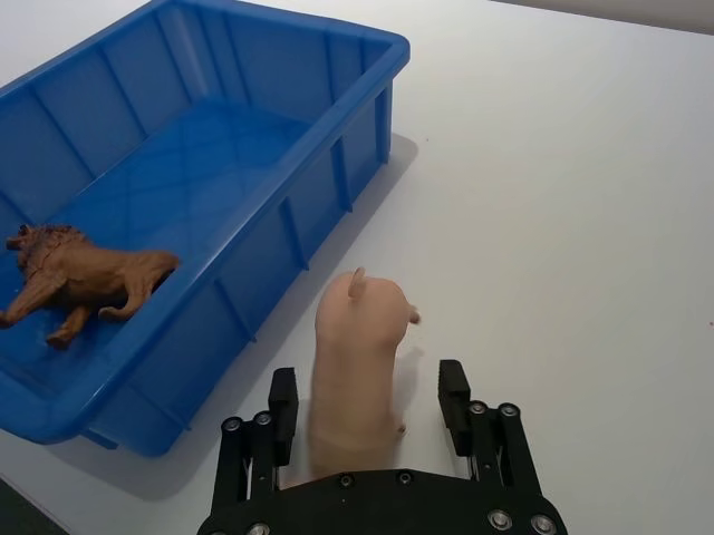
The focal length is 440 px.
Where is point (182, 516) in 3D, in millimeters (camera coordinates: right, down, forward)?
(-66, 95, 167)

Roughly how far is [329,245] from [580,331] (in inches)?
5.22

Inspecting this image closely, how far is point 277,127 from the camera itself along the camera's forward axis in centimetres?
30.6

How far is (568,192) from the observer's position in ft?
0.848

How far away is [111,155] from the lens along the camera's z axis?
281 millimetres

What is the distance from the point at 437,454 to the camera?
0.177m

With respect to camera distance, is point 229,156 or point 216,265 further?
point 229,156

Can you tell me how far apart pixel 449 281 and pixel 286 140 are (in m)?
0.152

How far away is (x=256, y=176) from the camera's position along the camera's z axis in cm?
27.8

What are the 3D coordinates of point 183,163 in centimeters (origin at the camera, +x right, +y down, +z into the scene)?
(-11.3, -6.9, 28.8)

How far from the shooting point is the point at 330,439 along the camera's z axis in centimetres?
15.7

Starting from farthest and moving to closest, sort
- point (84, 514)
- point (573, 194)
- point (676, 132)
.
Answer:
point (676, 132)
point (573, 194)
point (84, 514)

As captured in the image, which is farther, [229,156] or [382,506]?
[229,156]

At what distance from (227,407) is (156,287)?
71 millimetres

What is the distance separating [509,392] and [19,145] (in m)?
0.277

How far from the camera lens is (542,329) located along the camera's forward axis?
0.679 feet

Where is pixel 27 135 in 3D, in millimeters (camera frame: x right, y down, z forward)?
(-176, -72, 234)

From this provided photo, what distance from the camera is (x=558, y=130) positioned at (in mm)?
291

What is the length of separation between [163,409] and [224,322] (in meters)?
0.040

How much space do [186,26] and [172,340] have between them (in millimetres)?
239

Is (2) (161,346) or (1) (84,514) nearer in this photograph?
(2) (161,346)

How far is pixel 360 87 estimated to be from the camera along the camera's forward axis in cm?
21.0

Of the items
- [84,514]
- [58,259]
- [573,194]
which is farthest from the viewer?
[573,194]
